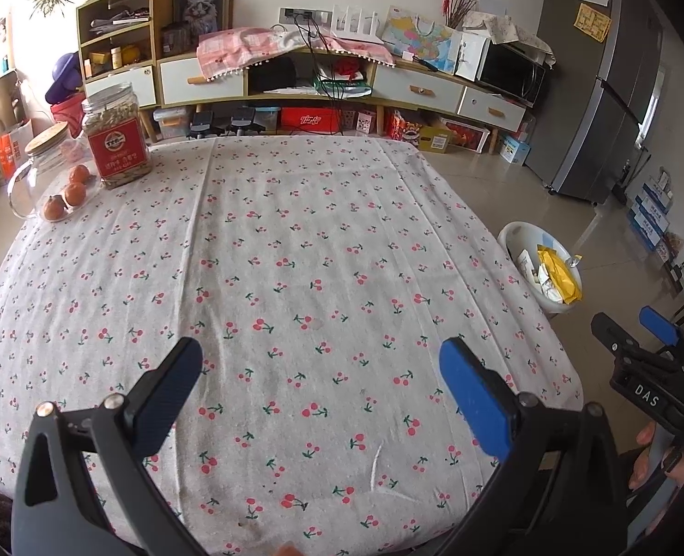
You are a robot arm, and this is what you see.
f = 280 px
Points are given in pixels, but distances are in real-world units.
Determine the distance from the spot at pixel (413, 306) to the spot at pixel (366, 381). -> 93 mm
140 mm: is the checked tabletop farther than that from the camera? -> I can't see the checked tabletop here.
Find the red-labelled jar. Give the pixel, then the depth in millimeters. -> (117, 143), 275 mm
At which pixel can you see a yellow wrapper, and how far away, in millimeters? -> (558, 277), 354 mm
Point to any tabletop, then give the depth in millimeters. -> (286, 256), 292 mm
